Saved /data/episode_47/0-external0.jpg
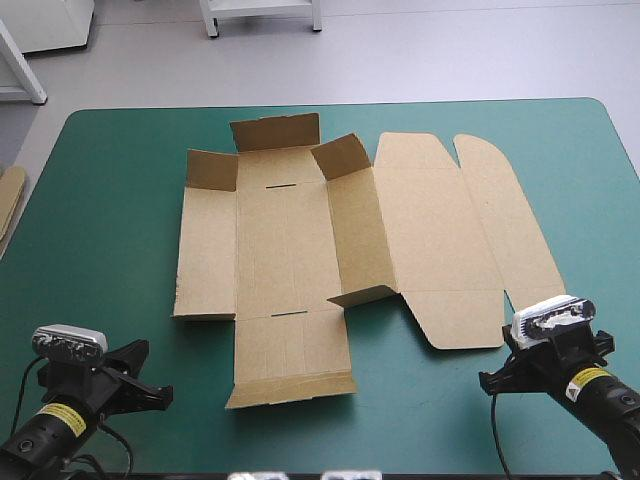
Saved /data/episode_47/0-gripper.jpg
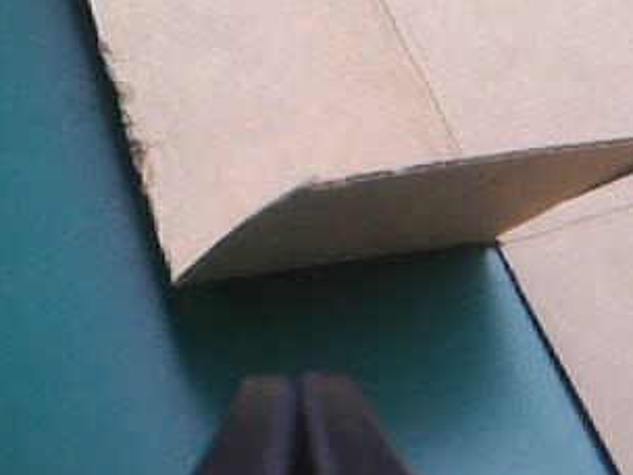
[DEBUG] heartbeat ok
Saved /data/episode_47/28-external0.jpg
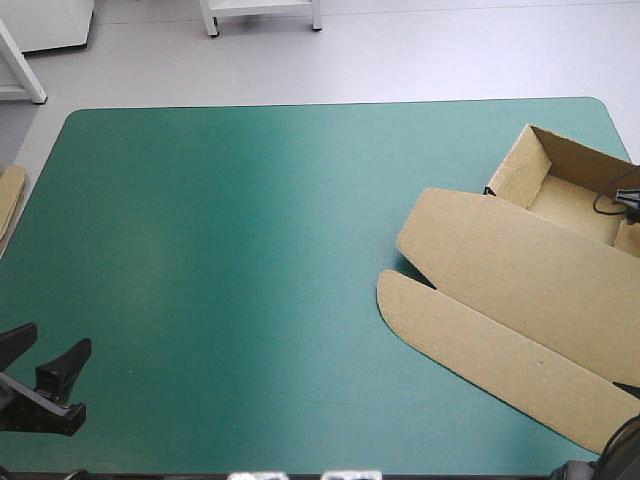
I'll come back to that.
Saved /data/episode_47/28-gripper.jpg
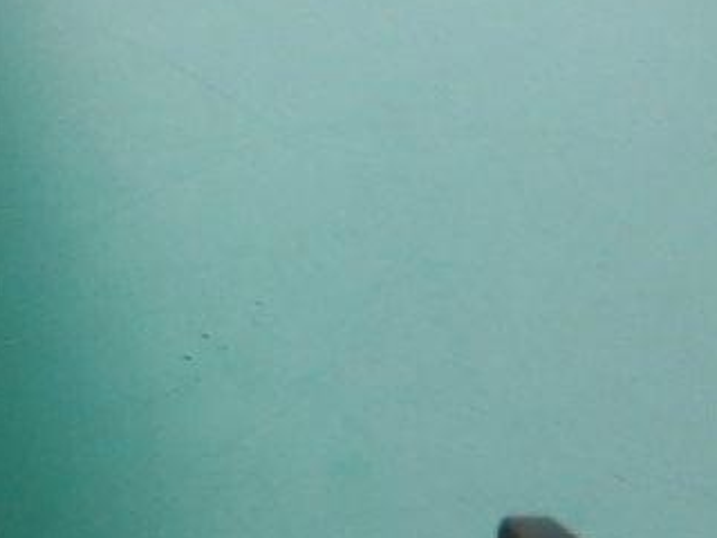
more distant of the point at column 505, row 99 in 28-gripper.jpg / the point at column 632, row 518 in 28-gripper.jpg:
The point at column 505, row 99 in 28-gripper.jpg
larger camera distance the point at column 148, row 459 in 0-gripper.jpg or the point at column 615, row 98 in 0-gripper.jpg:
The point at column 615, row 98 in 0-gripper.jpg
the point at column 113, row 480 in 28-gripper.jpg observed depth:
423 mm
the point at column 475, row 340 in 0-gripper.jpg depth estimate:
269 mm
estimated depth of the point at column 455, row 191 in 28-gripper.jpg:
513 mm
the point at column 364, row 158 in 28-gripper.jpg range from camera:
524 mm
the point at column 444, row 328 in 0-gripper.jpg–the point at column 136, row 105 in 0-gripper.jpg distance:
110 mm
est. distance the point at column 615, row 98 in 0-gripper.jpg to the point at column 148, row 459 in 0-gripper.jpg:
172 mm
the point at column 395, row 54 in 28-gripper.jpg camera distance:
565 mm
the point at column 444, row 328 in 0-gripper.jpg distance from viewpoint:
270 mm
